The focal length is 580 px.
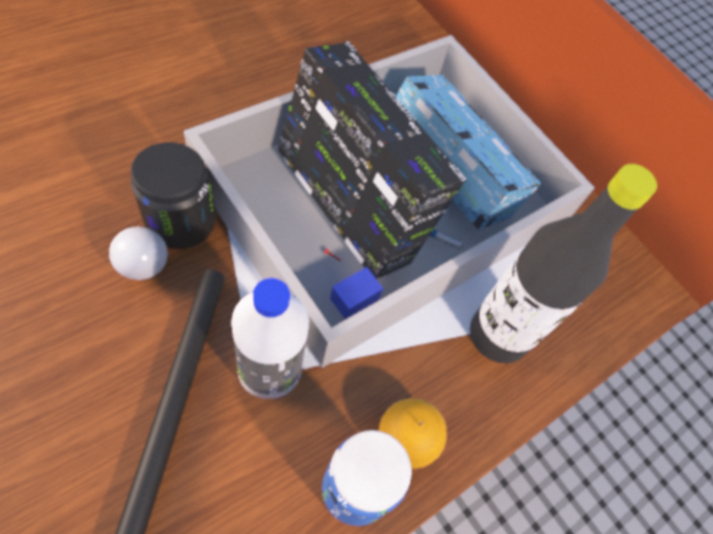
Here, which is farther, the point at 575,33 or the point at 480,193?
the point at 575,33

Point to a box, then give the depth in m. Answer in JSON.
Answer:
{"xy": [470, 151], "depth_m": 0.703}

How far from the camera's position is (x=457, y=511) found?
50.24 inches

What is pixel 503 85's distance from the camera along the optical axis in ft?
3.387

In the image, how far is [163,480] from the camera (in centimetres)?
56.6

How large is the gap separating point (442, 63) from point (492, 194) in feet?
0.856

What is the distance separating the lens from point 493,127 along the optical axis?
2.674 feet

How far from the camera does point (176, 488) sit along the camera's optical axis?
56.4 cm

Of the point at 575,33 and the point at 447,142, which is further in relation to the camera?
the point at 575,33

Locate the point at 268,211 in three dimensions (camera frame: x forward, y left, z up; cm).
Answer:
(72.4, 10.7, 6.8)

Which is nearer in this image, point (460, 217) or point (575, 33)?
point (460, 217)

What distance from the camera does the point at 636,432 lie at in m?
1.419

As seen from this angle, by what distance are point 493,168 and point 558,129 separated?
0.343 meters

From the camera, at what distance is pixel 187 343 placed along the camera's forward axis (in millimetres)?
607

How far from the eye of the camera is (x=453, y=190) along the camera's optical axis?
1.963 feet

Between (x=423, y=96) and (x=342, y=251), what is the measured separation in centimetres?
22.2

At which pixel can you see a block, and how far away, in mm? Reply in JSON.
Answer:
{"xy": [355, 293], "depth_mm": 650}

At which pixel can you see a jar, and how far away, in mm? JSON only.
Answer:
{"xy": [174, 194], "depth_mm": 599}

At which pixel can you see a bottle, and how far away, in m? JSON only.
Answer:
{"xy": [557, 270], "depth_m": 0.501}

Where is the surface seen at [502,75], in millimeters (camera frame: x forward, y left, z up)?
(1025, -259, 341)

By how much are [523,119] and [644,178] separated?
0.358 m
